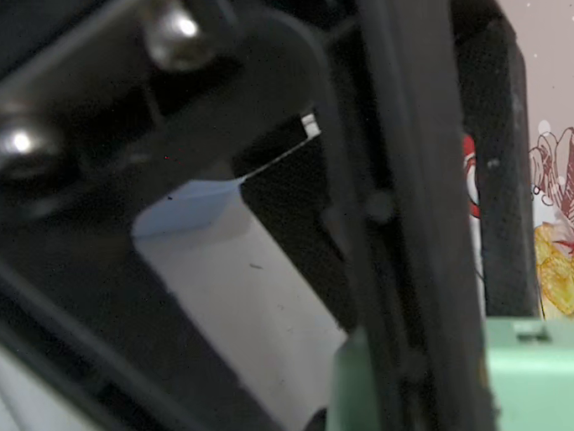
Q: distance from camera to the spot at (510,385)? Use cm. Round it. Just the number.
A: 7
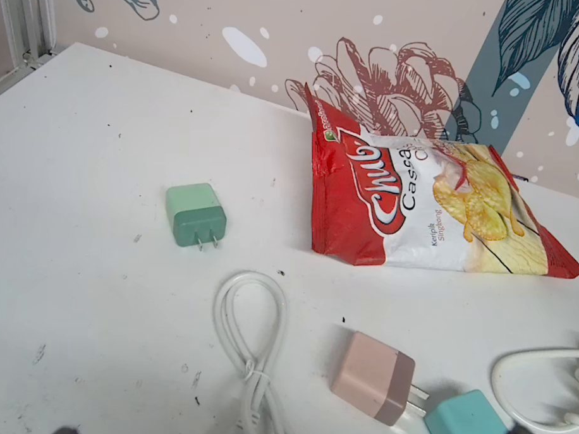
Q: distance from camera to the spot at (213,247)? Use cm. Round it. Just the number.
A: 36
